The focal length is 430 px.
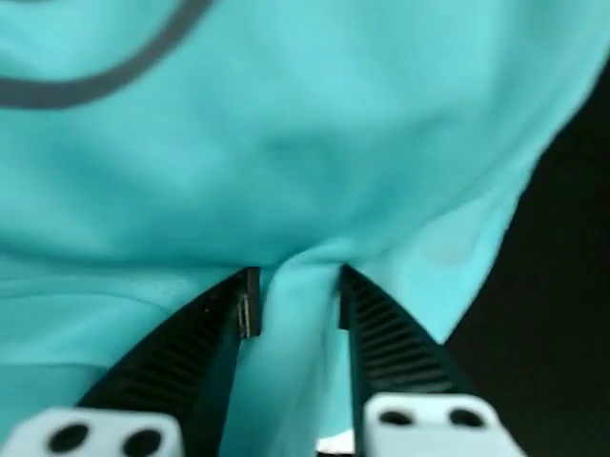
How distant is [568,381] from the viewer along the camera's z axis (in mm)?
190

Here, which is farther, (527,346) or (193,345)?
(527,346)

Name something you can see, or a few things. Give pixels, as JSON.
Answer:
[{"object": "teal shirt", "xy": [285, 143]}]

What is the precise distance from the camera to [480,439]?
7.2cm

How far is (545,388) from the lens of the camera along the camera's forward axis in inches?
7.57

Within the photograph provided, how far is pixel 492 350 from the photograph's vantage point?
184 mm

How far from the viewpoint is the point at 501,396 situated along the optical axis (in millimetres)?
194

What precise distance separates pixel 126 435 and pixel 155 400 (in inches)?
0.44

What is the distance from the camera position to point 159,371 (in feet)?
0.30

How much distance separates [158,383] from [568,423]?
0.660 feet

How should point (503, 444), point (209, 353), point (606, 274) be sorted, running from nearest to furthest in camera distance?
1. point (503, 444)
2. point (209, 353)
3. point (606, 274)

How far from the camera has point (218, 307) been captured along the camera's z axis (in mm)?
115

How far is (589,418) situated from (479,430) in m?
0.17

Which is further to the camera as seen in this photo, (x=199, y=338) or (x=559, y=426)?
(x=559, y=426)

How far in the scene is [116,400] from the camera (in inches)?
3.23

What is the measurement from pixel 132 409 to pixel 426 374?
5.7 centimetres

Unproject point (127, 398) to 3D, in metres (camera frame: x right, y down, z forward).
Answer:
(-0.032, 0.033, 0.083)

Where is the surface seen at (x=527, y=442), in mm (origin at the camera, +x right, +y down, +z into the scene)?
(110, 104, 205)
